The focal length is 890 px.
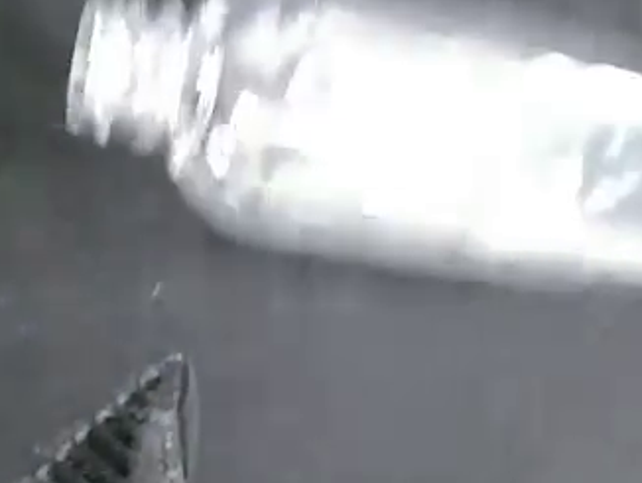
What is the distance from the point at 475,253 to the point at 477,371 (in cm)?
2.7

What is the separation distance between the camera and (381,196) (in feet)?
0.577

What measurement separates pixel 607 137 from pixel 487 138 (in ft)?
0.099

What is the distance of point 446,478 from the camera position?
0.201 metres

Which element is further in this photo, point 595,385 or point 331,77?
point 595,385

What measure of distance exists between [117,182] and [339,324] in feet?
0.176

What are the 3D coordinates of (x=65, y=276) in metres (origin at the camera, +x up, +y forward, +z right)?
(-0.006, 0.155, -0.044)

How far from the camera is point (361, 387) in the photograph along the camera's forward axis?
0.186m

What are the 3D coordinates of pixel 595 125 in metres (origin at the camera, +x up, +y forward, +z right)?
(0.024, 0.193, 0.058)

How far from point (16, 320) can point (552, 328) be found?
0.380ft

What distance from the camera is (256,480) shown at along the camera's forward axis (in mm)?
181

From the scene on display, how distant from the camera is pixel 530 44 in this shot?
0.592 feet

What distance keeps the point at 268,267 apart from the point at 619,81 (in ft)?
0.278

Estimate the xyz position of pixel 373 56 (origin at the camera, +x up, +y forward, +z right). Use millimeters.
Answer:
(34, 168, 10)

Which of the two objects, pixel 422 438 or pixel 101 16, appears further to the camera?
pixel 422 438

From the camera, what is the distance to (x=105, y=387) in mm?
163

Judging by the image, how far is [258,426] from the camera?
178 millimetres

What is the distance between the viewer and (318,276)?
175 millimetres

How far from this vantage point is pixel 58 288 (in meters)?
0.155
